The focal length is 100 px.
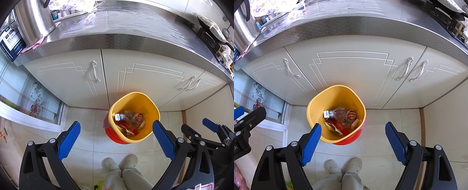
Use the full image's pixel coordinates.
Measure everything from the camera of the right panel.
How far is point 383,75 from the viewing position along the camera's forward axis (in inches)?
13.78

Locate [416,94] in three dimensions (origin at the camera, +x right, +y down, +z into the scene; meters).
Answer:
(0.386, -0.004, 0.489)

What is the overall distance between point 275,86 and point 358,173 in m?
0.848

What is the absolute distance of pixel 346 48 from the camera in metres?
0.244

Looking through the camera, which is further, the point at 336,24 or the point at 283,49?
the point at 283,49

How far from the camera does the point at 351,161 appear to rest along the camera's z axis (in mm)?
649

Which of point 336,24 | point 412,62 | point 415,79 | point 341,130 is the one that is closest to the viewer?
point 336,24

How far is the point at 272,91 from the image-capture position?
562mm

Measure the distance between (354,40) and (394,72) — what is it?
19.4cm

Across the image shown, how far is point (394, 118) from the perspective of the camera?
773 millimetres

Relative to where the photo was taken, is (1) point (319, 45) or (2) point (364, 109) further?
(2) point (364, 109)

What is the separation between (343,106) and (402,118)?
55.2cm

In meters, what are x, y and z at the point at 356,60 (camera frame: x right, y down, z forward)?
(0.016, -0.108, 0.288)

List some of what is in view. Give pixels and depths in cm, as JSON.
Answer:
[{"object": "bin", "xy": [336, 114], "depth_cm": 51.5}]

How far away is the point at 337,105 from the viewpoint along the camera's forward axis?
0.559 meters

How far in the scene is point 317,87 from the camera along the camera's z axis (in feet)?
1.563

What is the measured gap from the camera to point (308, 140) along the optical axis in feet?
0.249

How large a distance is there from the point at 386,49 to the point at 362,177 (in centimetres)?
89.1
